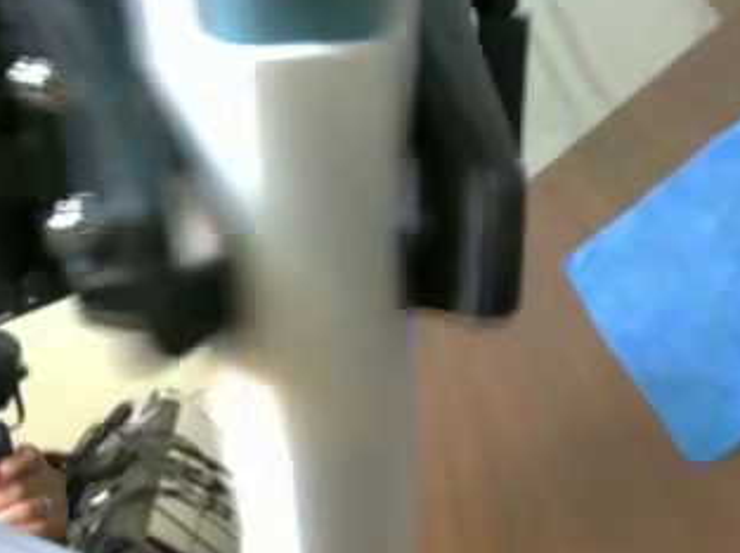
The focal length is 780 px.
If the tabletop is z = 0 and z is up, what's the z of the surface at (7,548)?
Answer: Its height is 0.271 m.
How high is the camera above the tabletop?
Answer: The camera is at 0.372 m.
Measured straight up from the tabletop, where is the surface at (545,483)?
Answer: Its height is 0.000 m.
